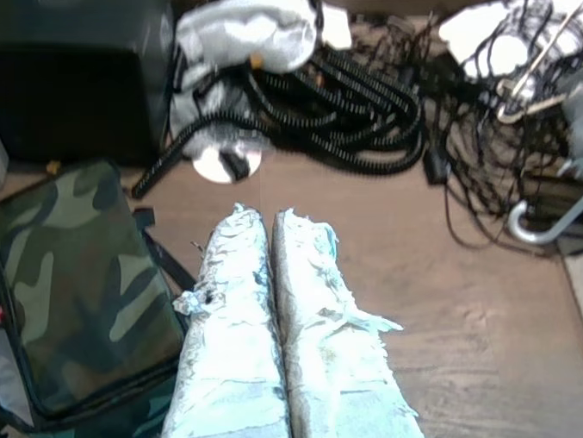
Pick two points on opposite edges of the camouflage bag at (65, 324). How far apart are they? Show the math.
Physical size ≈ 33.2 cm
Endpoints: (27, 434), (119, 173)
Size in the image = √((119 − 27)² + (434 − 173)²) = 277 px
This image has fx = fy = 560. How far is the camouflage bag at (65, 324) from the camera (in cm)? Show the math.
Depth = focal length × physical size / size in the image = 560 × 33.2 / 277 = 67.1 cm
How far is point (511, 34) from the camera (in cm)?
96.7
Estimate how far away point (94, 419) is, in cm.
57.5
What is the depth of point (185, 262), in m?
0.853
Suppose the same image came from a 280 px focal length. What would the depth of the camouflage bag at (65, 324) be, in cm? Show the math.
Depth = focal length × physical size / size in the image = 280 × 33.2 / 277 = 33.6 cm
